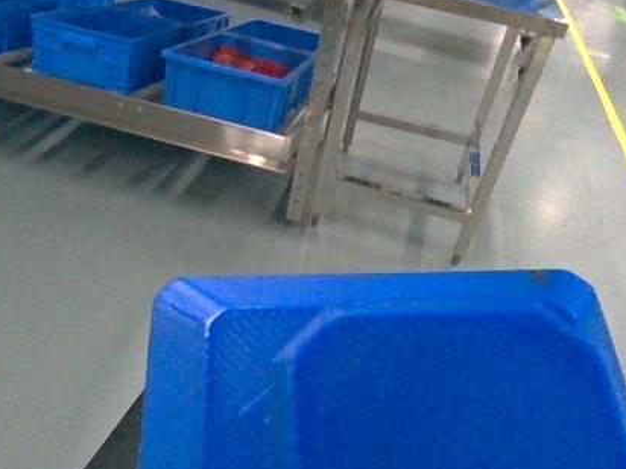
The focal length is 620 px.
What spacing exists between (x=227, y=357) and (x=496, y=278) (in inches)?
1.23

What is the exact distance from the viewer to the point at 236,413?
60 millimetres

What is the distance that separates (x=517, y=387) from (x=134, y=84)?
6.173 feet

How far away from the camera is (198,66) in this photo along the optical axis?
5.347 feet

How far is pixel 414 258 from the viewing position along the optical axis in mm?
1946

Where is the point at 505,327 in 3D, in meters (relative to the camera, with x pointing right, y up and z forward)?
(0.019, -0.009, 0.063)

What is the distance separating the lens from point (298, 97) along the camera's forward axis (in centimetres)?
184.0

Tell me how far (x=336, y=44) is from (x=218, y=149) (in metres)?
0.431

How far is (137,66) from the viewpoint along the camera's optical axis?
178.3 cm

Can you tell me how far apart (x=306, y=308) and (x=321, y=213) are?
1.936 meters

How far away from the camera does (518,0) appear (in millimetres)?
1658

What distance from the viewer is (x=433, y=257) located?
6.486 ft

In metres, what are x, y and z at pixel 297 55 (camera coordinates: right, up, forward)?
(-0.055, 0.593, 2.028)

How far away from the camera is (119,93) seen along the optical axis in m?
1.724

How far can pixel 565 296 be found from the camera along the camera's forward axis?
0.218 feet

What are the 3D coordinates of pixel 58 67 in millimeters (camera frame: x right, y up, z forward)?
(-749, 493, 1774)
